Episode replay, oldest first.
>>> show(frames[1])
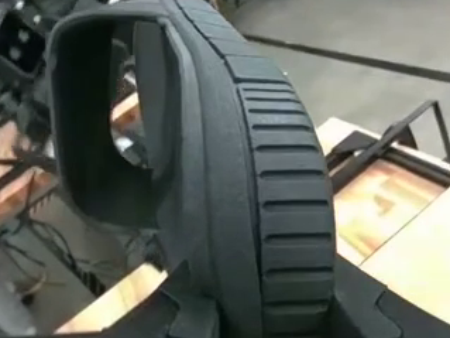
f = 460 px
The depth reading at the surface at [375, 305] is 70 mm.
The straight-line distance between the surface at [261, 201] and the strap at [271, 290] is 14 mm.
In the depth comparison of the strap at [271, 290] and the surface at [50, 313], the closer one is the strap at [271, 290].
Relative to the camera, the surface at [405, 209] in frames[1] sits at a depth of 673 mm.
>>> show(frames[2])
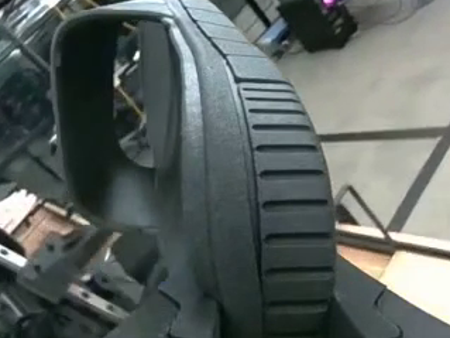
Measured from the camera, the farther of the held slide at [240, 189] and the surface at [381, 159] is the surface at [381, 159].
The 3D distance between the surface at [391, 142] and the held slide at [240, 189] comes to 2448 mm.
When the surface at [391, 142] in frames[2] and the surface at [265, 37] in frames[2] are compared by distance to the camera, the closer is the surface at [391, 142] in frames[2].
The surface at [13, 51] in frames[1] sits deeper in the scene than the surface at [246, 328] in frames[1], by 303 mm.
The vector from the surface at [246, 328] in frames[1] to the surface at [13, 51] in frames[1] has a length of 371 mm.
